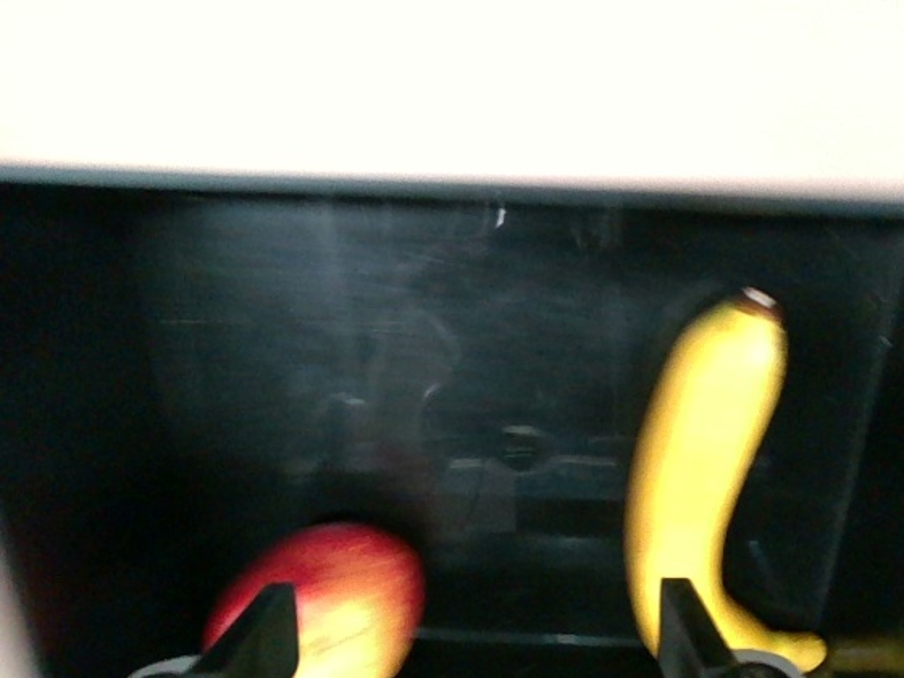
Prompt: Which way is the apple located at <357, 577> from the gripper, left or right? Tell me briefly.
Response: From what I can see, left.

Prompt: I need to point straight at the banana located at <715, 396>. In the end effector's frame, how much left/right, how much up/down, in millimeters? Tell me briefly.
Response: It's 84 millimeters right and 41 millimeters up.

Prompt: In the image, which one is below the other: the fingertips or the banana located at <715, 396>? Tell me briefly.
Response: The fingertips appear below the banana located at <715, 396> in the image.

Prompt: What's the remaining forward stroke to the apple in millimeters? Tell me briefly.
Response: 90 millimeters from the fingertips.

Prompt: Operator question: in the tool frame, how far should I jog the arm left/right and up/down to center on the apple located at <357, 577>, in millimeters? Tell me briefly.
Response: Move the gripper 58 millimeters left and 36 millimeters down.

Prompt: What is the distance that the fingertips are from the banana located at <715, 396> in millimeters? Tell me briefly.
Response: Looks like 121 millimeters.

